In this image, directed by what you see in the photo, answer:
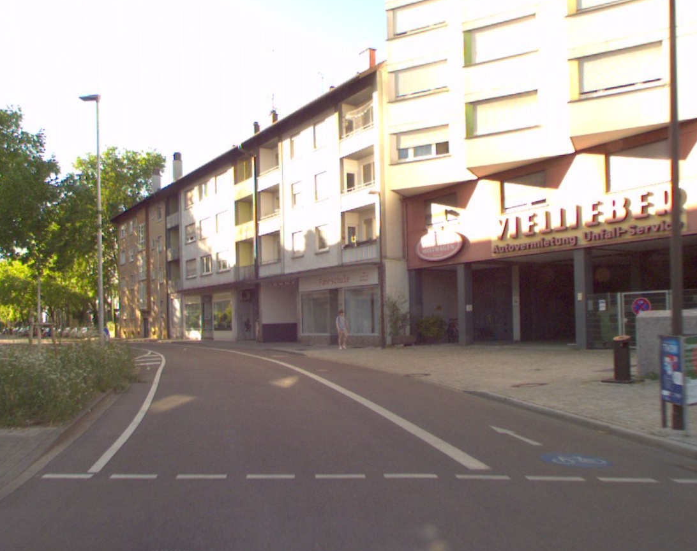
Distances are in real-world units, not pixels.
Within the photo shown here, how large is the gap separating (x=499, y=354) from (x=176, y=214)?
36.1 metres

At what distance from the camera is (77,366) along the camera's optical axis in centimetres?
1221

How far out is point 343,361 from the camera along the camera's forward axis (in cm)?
2320

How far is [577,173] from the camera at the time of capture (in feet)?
75.4

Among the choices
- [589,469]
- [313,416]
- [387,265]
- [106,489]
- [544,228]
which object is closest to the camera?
[106,489]

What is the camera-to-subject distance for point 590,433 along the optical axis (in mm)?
9517

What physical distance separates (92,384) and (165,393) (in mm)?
2123

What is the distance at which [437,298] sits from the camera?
31.1 meters

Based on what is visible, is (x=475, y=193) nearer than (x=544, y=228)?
No

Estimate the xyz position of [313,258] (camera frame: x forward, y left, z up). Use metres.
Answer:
(34.21, 2.11, 0.85)

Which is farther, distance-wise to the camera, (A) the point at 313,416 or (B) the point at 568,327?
(B) the point at 568,327

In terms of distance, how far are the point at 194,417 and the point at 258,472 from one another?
3561 millimetres

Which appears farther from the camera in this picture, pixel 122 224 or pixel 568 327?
pixel 122 224

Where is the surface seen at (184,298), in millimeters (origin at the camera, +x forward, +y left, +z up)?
(49727, 13681, -1902)

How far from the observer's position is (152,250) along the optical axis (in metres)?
56.3

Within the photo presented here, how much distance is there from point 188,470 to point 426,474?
2.65m

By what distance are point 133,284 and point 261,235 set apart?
88.3 ft

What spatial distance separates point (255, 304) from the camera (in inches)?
1675

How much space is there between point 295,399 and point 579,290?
13.9 meters

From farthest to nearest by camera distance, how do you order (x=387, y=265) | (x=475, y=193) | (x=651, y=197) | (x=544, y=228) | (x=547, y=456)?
(x=387, y=265) > (x=475, y=193) > (x=544, y=228) > (x=651, y=197) > (x=547, y=456)

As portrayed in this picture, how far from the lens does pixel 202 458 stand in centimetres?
735

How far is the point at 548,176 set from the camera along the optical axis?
23.9 metres

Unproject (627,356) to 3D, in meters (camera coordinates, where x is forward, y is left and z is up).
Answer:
(12.93, -5.50, -1.64)
